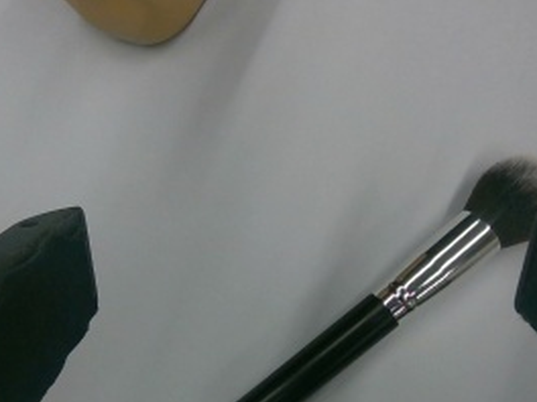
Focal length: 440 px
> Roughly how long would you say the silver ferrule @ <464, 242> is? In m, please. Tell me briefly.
The maximum extent of the silver ferrule @ <464, 242> is roughly 0.050 m.
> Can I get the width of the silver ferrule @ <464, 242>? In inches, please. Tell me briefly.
The silver ferrule @ <464, 242> measures 0.6 in across.
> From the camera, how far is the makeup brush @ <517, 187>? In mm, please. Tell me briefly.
In camera coordinates, the makeup brush @ <517, 187> has a depth of 169 mm.
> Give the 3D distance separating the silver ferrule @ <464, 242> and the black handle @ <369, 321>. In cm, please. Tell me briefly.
The distance from the silver ferrule @ <464, 242> to the black handle @ <369, 321> is 4.8 cm.
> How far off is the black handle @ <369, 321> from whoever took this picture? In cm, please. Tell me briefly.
Along the camera's viewing axis, the black handle @ <369, 321> is 17.5 cm out.
